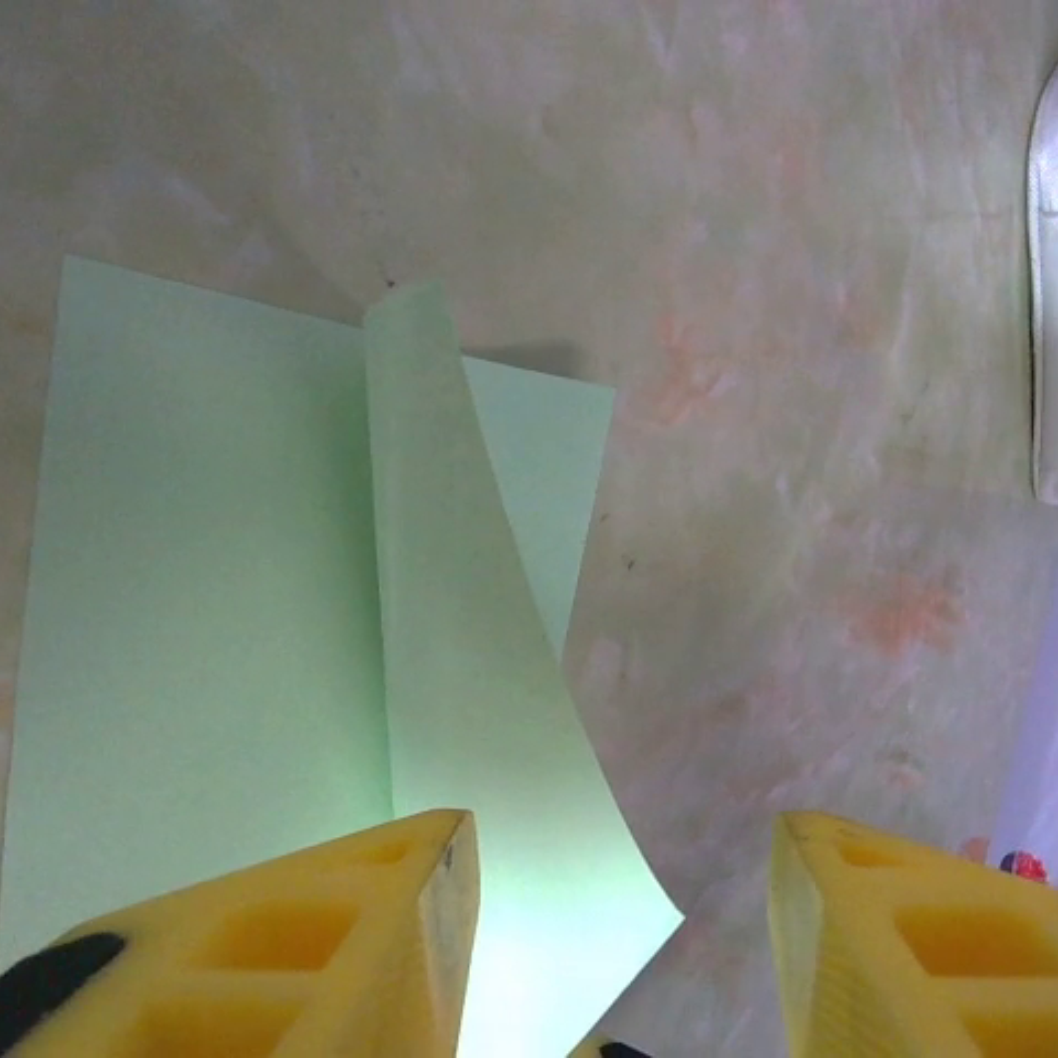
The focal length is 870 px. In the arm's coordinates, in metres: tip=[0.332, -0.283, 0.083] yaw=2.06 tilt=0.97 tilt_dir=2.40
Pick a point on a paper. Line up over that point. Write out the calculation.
Paper: at (203, 706)
Where the gripper would land: (273, 658)
Gap right in the picture ≈ -0.011 m
Gap up in the picture ≈ -0.004 m
Picture right, in the arm's axes = (cos(yaw), sin(yaw)) = (cos(2.06), sin(2.06)) = (-0.470, 0.883)
Picture up, in the arm's axes = (-sin(yaw), cos(yaw)) = (-0.883, -0.470)
Move = gap right × picture right + gap up × picture up = -0.011 × (-0.470, 0.883) + (-0.004) × (-0.883, -0.470) = (0.009, -0.008) m
Goal = tip + move = (0.332, -0.283) + (0.009, -0.008) = (0.341, -0.291) m
Length of the move = √(0.009² + (-0.008)²) = 0.012 m
Lined up before moving (within 0.02 m)? 0.012 < 0.02, so yes
